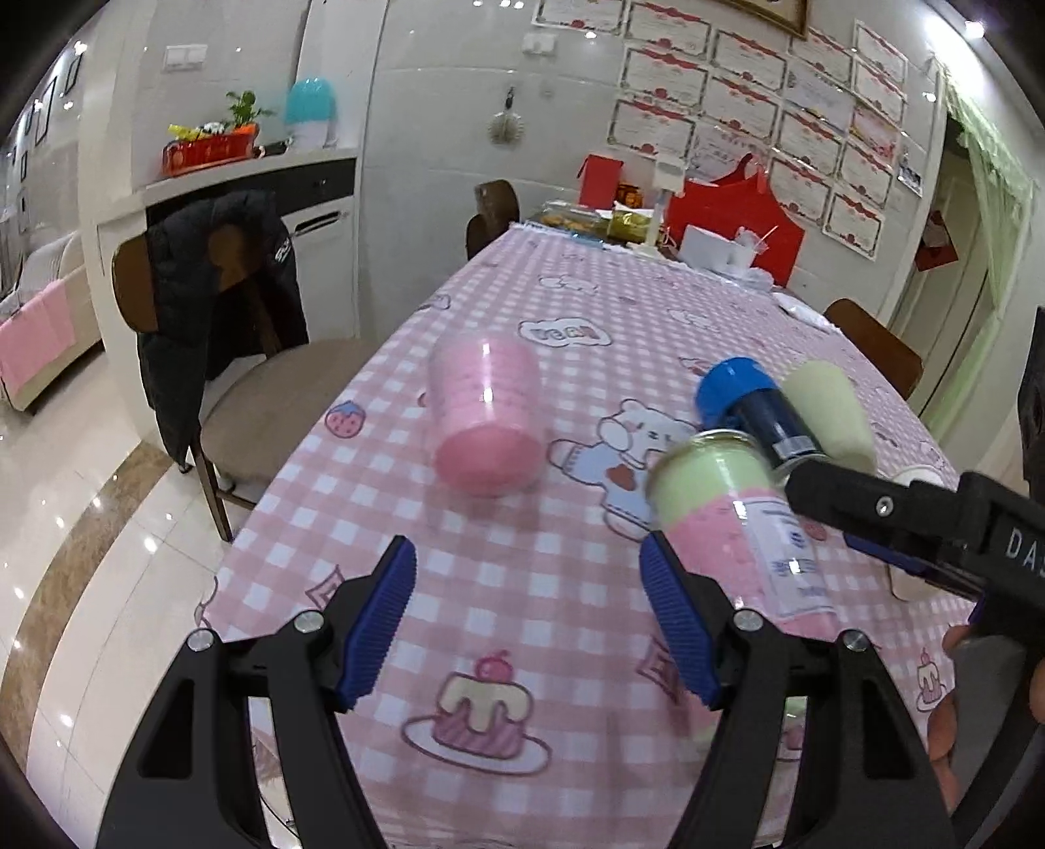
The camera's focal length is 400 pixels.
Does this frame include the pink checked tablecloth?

yep

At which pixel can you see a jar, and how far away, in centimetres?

<739, 522>, 13.7 cm

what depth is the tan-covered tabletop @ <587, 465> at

I don't see the tan-covered tabletop anywhere in the frame.

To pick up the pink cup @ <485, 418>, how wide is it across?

5.4 cm

